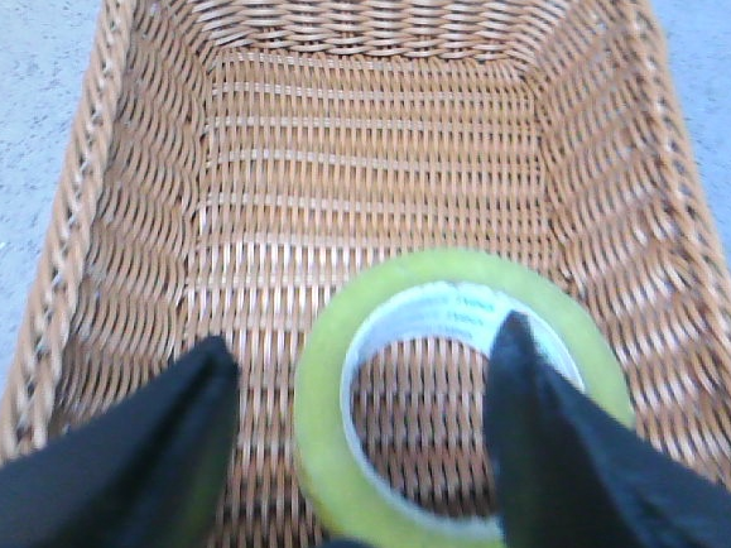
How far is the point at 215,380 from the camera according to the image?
98 mm

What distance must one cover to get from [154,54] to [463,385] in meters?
0.194

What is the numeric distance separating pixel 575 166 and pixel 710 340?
0.110 meters

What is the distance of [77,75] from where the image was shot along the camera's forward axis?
12.64 inches

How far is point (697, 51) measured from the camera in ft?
1.254

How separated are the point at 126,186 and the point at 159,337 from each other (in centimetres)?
6.0

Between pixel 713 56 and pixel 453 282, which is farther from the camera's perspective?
pixel 713 56

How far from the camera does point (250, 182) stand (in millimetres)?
292

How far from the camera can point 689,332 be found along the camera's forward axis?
0.224m

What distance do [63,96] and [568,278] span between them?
26.4 cm

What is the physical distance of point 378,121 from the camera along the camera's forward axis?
1.038 ft

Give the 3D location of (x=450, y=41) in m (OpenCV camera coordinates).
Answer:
(0.045, -0.124, 0.323)

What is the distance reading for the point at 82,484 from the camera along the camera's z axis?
6.8 centimetres

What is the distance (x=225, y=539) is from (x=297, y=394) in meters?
0.068

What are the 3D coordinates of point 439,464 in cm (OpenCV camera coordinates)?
(2.9, 7.4, 24.7)

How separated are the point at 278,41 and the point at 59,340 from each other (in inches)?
7.61

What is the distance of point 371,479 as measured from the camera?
0.190 meters

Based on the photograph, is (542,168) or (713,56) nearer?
(542,168)

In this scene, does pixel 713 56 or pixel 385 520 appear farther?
pixel 713 56

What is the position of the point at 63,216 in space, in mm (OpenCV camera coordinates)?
(-102, -20, 213)

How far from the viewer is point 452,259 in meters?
0.227

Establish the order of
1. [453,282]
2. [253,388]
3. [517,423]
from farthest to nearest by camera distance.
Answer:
[253,388]
[453,282]
[517,423]

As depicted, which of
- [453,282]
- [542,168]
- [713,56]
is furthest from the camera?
[713,56]
